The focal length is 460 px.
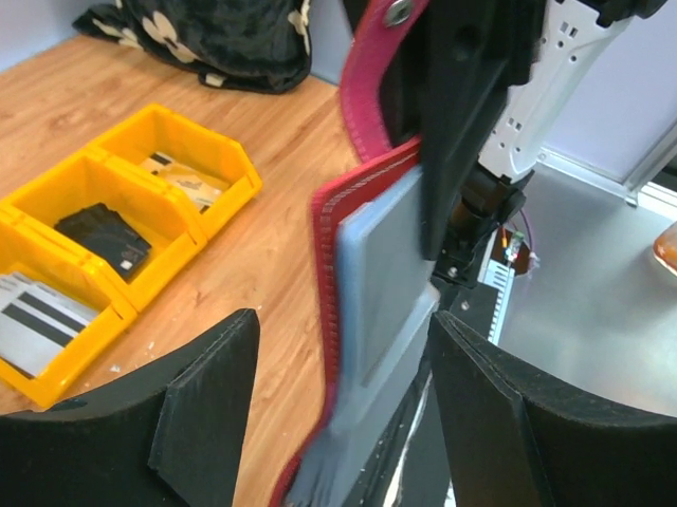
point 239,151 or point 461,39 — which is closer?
point 461,39

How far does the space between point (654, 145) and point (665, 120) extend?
0.04 meters

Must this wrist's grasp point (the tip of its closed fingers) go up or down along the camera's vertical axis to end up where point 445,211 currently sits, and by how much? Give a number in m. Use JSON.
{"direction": "up", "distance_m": 0.036}

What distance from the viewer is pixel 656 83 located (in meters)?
0.70

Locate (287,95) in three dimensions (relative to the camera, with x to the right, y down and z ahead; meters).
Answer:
(-0.091, -0.279, 0.810)

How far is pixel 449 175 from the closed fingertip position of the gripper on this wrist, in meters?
0.06

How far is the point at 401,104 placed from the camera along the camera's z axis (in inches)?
6.04

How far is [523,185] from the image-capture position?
22.32 inches

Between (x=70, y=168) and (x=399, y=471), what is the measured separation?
49.6 cm

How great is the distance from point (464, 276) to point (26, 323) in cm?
51.5

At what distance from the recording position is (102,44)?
0.81 meters

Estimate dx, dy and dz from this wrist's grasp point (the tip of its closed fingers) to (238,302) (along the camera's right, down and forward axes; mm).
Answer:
(-118, 38, 392)

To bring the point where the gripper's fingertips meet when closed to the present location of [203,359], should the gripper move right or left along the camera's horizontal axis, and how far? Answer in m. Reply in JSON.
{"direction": "left", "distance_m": 0.029}

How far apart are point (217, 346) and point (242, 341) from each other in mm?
24

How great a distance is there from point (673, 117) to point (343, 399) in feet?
2.74

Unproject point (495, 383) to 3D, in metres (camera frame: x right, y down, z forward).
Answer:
(0.029, 0.024, 0.084)

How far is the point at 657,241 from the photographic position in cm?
72.3

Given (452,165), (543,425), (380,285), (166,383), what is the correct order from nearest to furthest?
(543,425) → (166,383) → (380,285) → (452,165)

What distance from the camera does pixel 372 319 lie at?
0.453 ft

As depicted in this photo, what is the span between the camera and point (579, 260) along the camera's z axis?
690mm

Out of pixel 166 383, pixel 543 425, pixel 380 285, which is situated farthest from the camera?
pixel 380 285

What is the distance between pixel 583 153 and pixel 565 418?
901 millimetres

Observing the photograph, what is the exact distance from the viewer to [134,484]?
64mm

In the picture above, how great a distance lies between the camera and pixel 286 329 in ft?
1.74

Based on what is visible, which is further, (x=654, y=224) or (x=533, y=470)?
(x=654, y=224)

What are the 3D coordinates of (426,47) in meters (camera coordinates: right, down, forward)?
(0.027, -0.064, 0.142)

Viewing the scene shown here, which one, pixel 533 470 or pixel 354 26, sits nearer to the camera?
pixel 533 470
